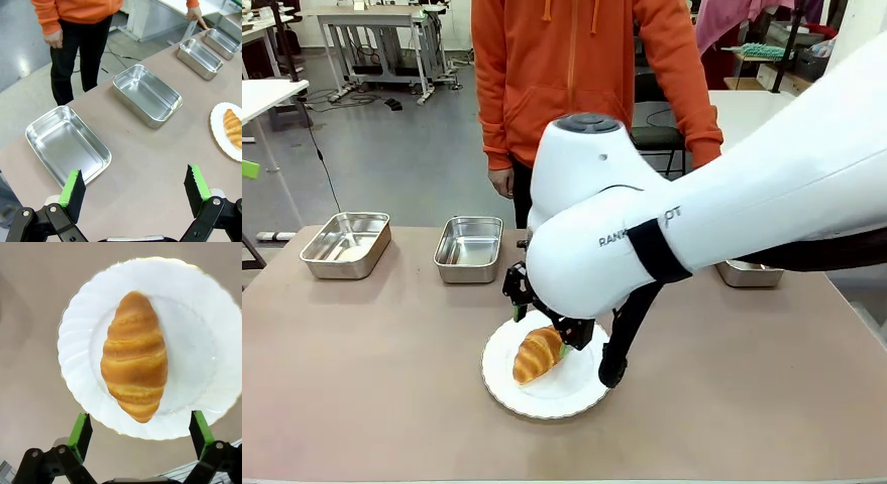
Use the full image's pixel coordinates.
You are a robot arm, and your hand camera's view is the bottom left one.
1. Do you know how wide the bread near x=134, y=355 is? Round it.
~6 centimetres
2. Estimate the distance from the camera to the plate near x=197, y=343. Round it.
~18 centimetres
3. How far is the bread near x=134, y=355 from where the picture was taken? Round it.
~16 centimetres
